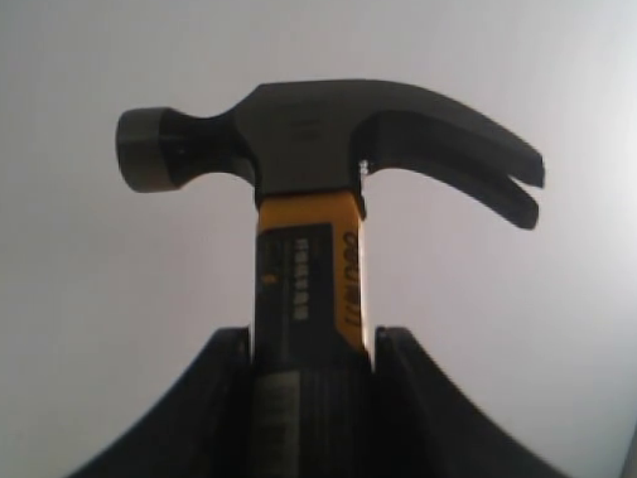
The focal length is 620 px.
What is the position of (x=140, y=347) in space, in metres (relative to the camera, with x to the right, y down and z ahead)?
(-0.170, 0.103, 0.599)

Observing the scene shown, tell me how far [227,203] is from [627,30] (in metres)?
0.638

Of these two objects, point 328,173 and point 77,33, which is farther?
point 77,33

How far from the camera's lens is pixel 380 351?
106 mm

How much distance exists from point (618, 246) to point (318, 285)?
104.7 centimetres

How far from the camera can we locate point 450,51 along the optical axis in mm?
706

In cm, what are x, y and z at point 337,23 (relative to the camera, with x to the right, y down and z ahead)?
(1.9, -21.6, 61.3)

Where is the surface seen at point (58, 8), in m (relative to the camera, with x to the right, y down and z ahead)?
(-0.200, -0.178, 0.471)

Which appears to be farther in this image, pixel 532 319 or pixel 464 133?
pixel 532 319

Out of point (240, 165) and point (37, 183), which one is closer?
point (240, 165)

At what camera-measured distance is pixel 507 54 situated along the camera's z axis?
75.7cm

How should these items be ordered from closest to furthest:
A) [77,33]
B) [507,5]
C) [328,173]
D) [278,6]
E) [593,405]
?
[328,173] < [77,33] < [278,6] < [507,5] < [593,405]

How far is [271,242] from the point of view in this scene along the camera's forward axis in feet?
0.365

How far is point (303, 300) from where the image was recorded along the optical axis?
103 mm

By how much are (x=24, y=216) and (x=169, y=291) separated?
0.500ft

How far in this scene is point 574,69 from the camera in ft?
2.733

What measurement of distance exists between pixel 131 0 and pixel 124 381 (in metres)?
0.347

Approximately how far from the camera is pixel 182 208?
579 mm

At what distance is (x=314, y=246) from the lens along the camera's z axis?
0.360 ft

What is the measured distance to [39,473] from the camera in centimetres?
57.9

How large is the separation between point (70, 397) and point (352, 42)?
0.437 metres

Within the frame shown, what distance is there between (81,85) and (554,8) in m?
0.586

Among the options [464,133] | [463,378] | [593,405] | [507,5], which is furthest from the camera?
[593,405]
